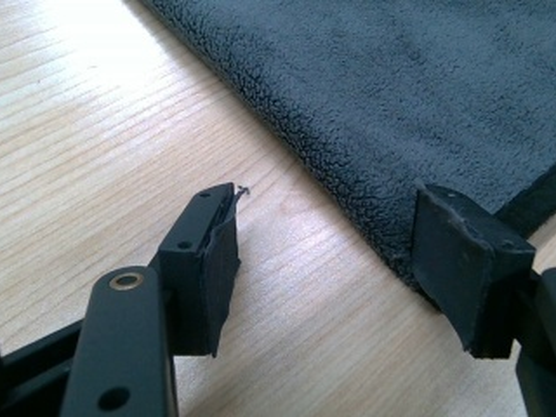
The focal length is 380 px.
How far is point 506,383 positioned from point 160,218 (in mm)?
105

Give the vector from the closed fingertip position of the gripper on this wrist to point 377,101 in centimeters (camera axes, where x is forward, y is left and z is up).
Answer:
(1.1, -2.0, 4.3)

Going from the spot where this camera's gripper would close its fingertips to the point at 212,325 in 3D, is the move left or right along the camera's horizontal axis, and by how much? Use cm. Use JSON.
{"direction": "left", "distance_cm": 2.5}

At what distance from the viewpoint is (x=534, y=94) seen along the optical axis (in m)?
0.133

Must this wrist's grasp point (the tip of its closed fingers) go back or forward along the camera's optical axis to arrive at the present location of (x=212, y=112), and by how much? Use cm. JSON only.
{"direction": "forward", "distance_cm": 2.5}

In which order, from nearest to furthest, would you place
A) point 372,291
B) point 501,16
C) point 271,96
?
point 372,291, point 271,96, point 501,16

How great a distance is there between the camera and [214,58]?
145 millimetres

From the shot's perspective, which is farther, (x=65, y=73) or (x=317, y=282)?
(x=65, y=73)

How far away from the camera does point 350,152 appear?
0.349ft

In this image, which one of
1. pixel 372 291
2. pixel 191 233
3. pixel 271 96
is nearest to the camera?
pixel 191 233

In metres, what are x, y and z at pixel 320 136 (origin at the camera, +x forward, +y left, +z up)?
(0.110, -0.012, 0.021)

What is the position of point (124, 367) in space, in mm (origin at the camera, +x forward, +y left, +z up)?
(51, 21, -22)

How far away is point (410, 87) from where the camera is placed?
0.130 m

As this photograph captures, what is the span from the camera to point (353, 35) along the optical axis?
14.8 centimetres

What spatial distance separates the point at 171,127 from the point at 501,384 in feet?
0.414

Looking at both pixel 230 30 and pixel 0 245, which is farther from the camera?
pixel 230 30

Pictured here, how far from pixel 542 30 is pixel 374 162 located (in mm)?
118

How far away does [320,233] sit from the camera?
11.4 cm

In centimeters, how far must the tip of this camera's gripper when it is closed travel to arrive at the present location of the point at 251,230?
2.1

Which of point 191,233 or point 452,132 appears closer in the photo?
point 191,233

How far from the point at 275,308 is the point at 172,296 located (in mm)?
40

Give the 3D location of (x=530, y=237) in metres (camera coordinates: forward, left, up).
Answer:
(0.102, -0.070, -0.008)

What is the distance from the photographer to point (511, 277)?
0.209 feet

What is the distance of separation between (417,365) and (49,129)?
0.457ft

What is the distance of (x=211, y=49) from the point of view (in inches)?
5.75

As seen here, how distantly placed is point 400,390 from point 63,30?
18.3 centimetres

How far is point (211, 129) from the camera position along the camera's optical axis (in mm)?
134
